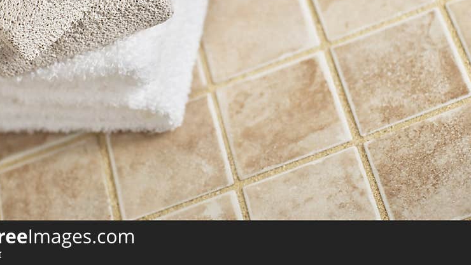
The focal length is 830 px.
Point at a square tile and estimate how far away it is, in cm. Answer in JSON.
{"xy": [401, 71], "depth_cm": 40.3}
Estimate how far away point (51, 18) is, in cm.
33.9
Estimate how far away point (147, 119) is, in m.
0.405
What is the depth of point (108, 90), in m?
0.385
